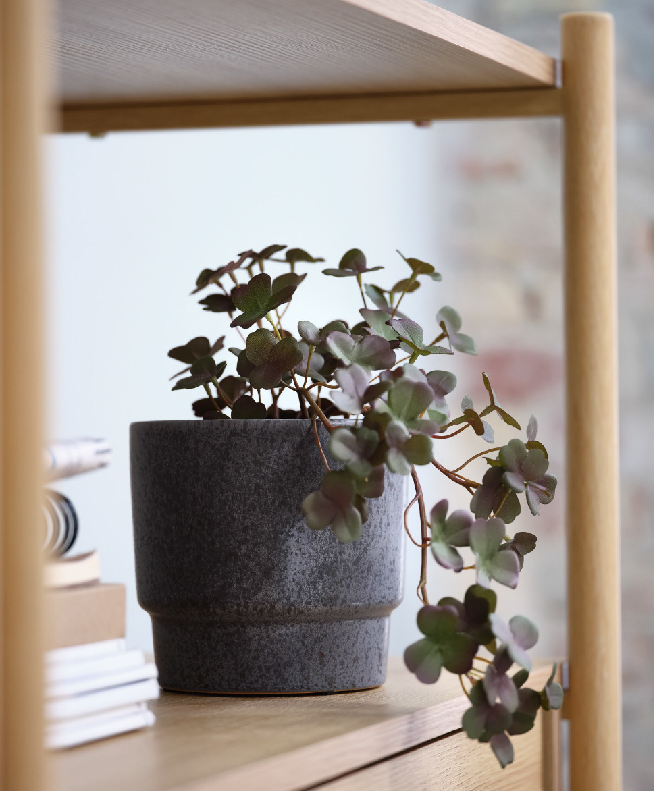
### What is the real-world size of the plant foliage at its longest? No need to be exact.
Estimated 27 cm.

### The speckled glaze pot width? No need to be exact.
My estimate is 15 cm.

